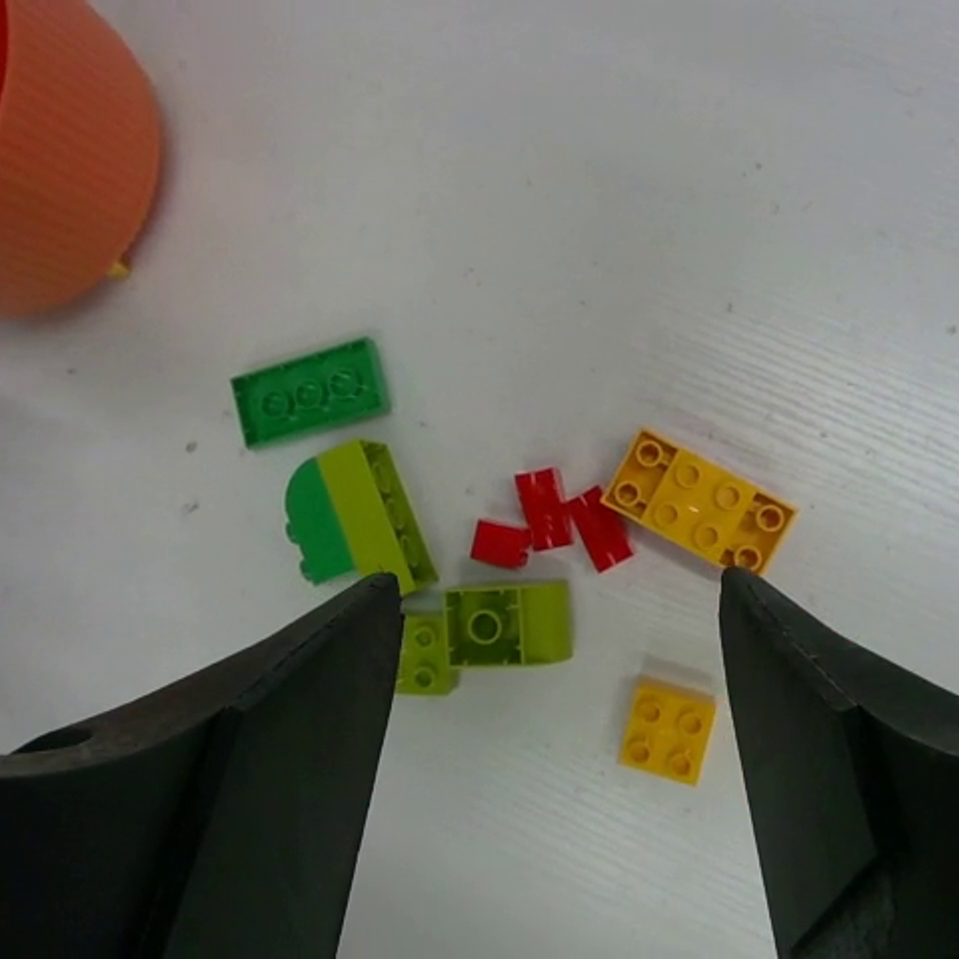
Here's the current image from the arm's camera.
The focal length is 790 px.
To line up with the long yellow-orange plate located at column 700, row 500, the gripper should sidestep right.
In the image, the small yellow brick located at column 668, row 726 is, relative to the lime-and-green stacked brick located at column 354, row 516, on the right.
